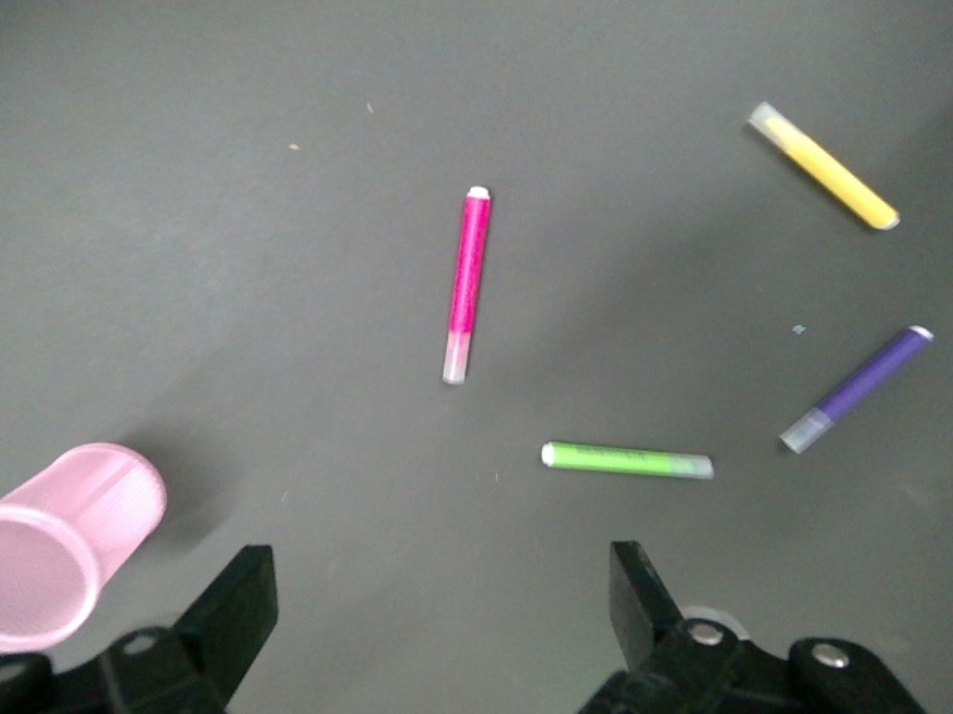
Direction to move the gripper sideways, toward the pink cup: left.
Along the image's vertical axis, the pink marker at x=478, y=200 is displaced from the pink cup in this direction: up.
The sideways direction that takes the gripper away from the green marker at x=560, y=454 is left.
The side of the image the pink cup must move toward to reach the pink marker at x=478, y=200 is the right.
The pink marker at x=478, y=200 is the target; the vertical direction the green marker at x=560, y=454 needs to travel in the image is up.
